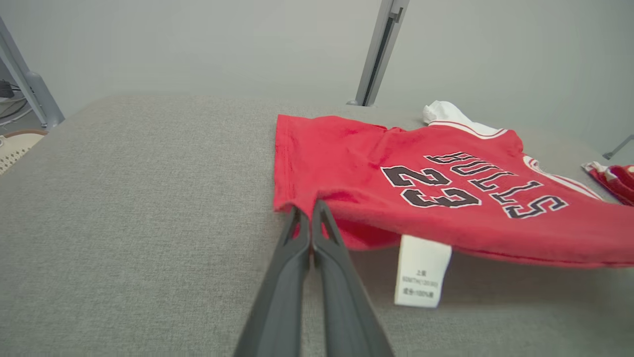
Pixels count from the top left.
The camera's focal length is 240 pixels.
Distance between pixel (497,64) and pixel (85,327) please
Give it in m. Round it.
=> 1.02 m
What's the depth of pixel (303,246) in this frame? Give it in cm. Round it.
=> 8 cm
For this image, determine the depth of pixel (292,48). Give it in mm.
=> 669 mm
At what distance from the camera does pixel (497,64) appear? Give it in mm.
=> 711 mm
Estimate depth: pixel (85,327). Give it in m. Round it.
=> 0.16 m
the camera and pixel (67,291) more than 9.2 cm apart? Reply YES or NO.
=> YES
